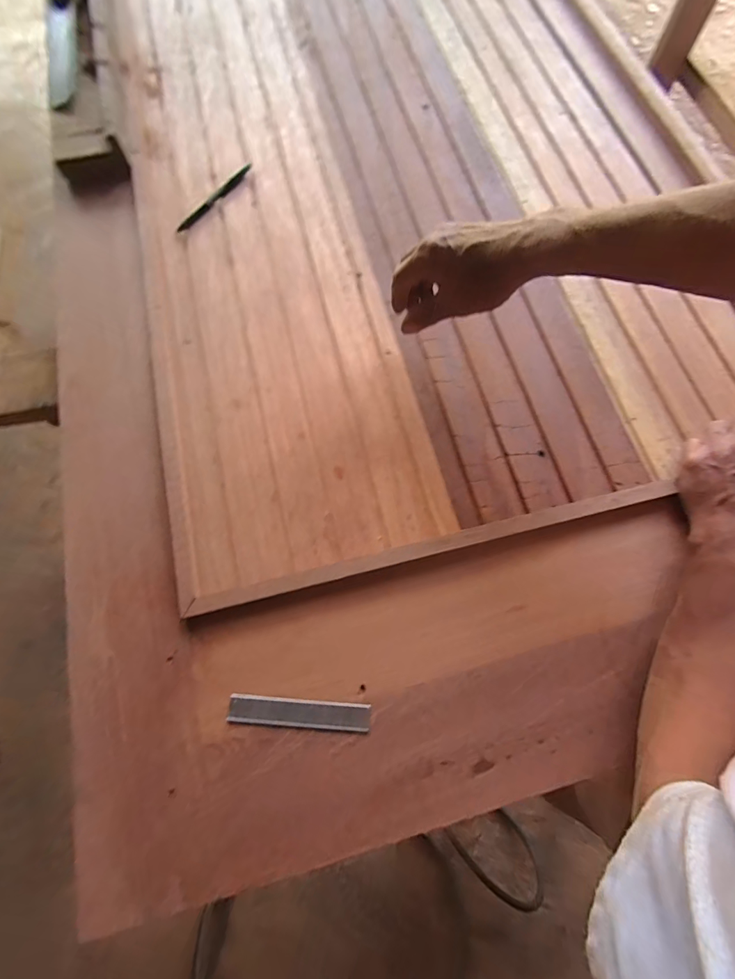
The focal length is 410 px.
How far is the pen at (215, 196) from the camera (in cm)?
53.8
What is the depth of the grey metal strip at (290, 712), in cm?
35.0
